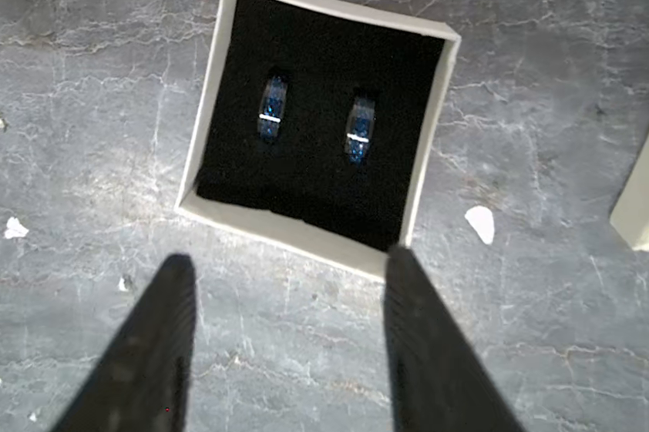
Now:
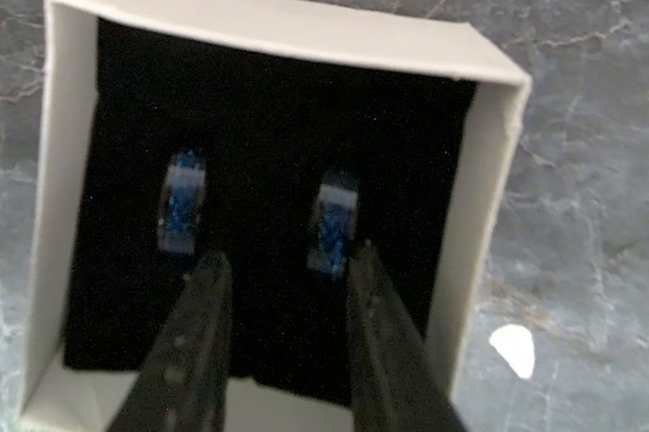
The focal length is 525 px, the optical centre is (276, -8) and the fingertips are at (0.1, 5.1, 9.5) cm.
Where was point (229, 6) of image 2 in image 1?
out of view
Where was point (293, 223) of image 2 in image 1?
[335, 124]
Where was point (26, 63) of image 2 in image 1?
[188, 19]
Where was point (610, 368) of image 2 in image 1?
[543, 240]
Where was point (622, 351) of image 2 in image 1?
[551, 229]
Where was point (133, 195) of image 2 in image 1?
[248, 99]
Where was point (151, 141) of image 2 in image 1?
[261, 67]
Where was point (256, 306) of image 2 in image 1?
[312, 173]
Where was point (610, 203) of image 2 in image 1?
[542, 128]
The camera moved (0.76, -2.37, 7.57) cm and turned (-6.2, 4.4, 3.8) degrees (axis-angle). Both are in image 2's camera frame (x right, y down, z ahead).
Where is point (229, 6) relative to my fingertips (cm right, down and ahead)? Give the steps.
In image 1: out of view, so can't triangulate
Depth: about 10.3 cm
Right of the camera = (x - centre x) * depth / focal length = (229 - 276) * 10.3 / 525 = -0.9 cm
Down from the camera = (y - centre y) * depth / focal length = (6 - (-8)) * 10.3 / 525 = 0.3 cm
From the fingertips = (right, down, depth) - fingertips = (-0.9, 0.3, 10.3) - (0.1, 5.1, 9.5) = (-1.0, -4.8, 0.8) cm
Between the fingers? no
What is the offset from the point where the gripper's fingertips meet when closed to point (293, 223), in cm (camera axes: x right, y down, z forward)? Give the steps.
In image 1: (335, 124)
Lens distortion: small
Corrected for the turn = (335, 124) rotated by (6.2, -4.4, -3.8) degrees = (300, 62)
Parallax in y = 62 - 223 = -161 px
Pixels from centre = 62 - (-8) = 70 px
Depth = (focal length * move down - pixels from centre * move ahead) / parallax = (525 * (-2.37) - 70 * 7.57) / (-161) = (-1244.25 - 529.9) / (-161) = -1774.15 / (-161) = 11.0 cm
Right of the camera: about 0.4 cm
Down from the camera: about 4.5 cm
From the fingertips = (right, down, depth) - fingertips = (0.4, 4.5, 11.0) - (0.1, 5.1, 9.5) = (0.3, -0.6, 1.5) cm
Between the fingers? no
